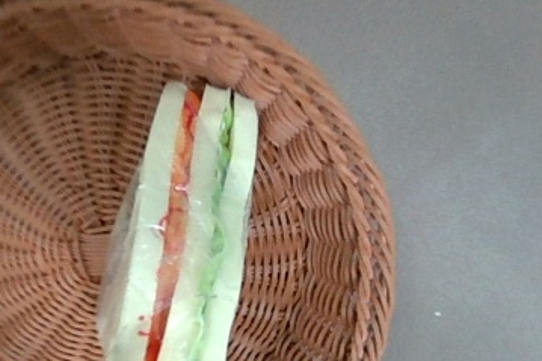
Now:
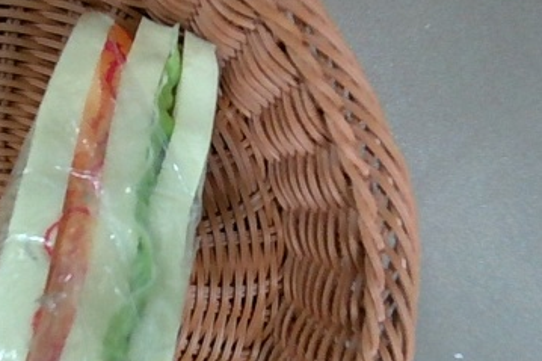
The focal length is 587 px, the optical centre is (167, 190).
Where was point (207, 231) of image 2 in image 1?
[252, 226]
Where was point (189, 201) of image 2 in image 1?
[243, 202]
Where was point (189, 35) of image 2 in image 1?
[237, 95]
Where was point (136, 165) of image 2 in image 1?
[209, 180]
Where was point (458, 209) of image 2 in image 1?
[429, 206]
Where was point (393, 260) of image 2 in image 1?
[377, 238]
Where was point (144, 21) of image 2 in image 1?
[207, 87]
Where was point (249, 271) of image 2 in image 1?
[282, 253]
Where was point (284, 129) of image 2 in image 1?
[302, 154]
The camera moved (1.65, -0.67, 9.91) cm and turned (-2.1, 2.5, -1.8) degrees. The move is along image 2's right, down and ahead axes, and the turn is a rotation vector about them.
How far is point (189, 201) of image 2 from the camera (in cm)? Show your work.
Same point in image 1: (243, 202)
Lens distortion: small
With the camera's turn undone = (243, 202) rotated by (2.1, -2.5, 1.8) degrees = (217, 182)
Shift in x = 217 − 189 = 28 px
Pixels from centre = 217 − 167 = 50 px
Depth = (focal length × move right − pixels from centre × move ahead) / shift = (587 × 1.65 − 50 × 9.91) / 28 = (968.55 − 495.5) / 28 = 473.05 / 28 = 16.9 cm
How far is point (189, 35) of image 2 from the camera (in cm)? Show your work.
Same point in image 1: (237, 95)
Lens distortion: small
With the camera's turn undone = (237, 95) rotated by (2.1, -2.5, 1.8) degrees = (215, 75)
Shift in y = 75 − 35 = 40 px
Pixels from centre = 75 − 190 = -115 px
Depth = (focal length × move down − pixels from centre × move ahead) / shift = (587 × (-0.67) − (-115) × 9.91) / 40 = (-393.29 − (-1139.65)) / 40 = 746.36 / 40 = 18.7 cm
